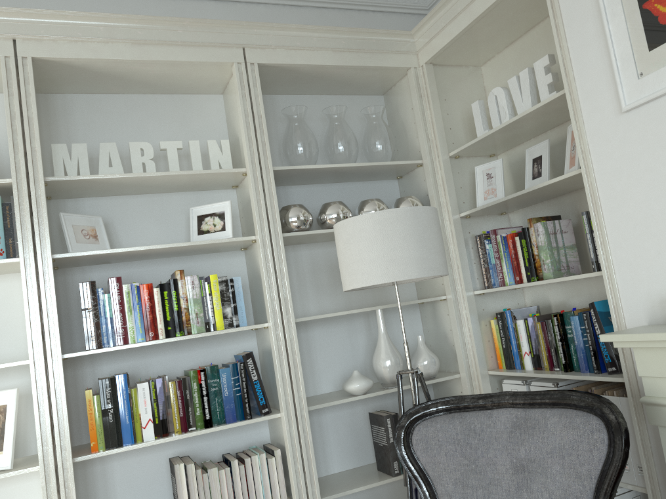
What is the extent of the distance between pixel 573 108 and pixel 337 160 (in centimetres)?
125

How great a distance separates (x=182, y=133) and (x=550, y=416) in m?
2.17

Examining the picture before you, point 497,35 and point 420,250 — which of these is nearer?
point 420,250

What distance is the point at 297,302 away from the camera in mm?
3079

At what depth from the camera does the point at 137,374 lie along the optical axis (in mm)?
2728

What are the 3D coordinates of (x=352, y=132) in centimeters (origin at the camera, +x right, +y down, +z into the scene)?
(11, -63, 313)

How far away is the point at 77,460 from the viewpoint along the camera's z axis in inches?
90.0

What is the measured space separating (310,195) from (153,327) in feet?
3.75

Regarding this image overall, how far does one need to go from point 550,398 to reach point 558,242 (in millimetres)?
931

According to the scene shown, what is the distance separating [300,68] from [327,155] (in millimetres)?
466

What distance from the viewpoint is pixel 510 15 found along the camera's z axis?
8.91ft

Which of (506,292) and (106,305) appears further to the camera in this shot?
(506,292)

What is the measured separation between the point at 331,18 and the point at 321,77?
0.58 metres

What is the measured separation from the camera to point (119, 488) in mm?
2624

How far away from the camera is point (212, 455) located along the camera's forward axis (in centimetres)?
279

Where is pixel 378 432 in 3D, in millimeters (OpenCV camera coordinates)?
(227, 907, 2881)

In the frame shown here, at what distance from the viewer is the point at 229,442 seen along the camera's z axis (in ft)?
9.30

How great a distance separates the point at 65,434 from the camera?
224cm

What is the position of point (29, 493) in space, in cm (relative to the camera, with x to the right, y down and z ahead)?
(-130, 105, 249)

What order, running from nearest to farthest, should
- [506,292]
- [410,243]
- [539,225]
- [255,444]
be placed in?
[410,243] → [539,225] → [255,444] → [506,292]

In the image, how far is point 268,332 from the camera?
9.05 feet

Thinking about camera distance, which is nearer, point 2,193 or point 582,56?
point 582,56

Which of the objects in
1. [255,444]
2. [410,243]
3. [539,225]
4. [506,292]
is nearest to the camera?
[410,243]
